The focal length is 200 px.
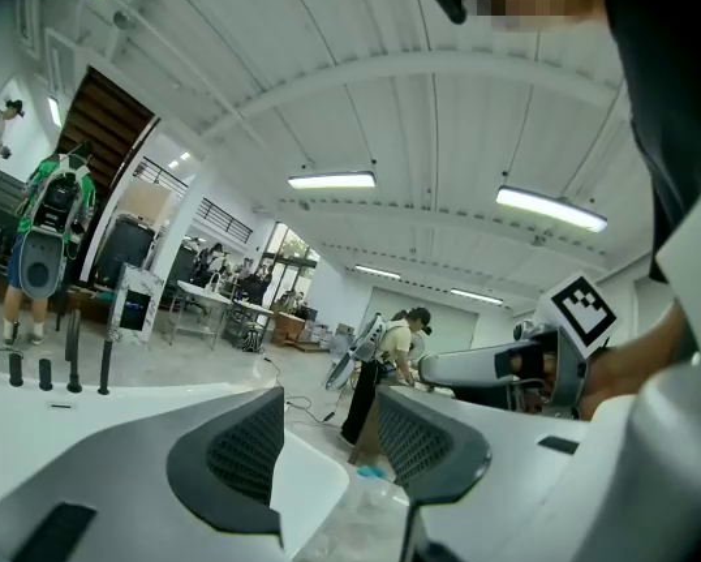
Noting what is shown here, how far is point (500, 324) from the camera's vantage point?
13.084 ft

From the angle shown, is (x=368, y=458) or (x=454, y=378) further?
(x=368, y=458)

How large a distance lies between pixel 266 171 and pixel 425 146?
8.119ft

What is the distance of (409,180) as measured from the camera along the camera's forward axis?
226.8 centimetres

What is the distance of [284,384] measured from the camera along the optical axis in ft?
7.888

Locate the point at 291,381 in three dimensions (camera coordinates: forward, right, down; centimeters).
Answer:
(257.9, -85.6, 147.8)

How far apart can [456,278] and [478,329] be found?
4.367 ft

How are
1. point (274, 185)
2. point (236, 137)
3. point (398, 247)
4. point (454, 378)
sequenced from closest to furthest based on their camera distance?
point (454, 378) < point (236, 137) < point (274, 185) < point (398, 247)

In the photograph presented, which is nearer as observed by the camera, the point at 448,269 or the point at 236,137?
the point at 236,137

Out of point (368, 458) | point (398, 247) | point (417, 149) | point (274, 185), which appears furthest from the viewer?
point (398, 247)

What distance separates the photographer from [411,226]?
3221 mm

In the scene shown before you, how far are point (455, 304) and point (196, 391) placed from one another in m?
4.756

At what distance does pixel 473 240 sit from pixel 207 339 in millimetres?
4649

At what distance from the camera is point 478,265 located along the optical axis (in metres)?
3.522

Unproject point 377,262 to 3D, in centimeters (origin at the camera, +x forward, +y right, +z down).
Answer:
(480.5, 65.6, -45.0)

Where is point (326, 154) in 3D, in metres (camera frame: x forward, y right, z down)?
(2.249, -0.276, -1.599)

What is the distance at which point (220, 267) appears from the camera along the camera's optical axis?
11.069 ft

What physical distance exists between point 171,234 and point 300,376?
288.5 cm

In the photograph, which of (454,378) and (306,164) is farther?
(306,164)

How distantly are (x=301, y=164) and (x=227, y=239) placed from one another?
13.333 feet

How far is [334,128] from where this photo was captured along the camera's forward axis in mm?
1835

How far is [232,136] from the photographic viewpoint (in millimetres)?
2174

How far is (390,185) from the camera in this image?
8.138ft
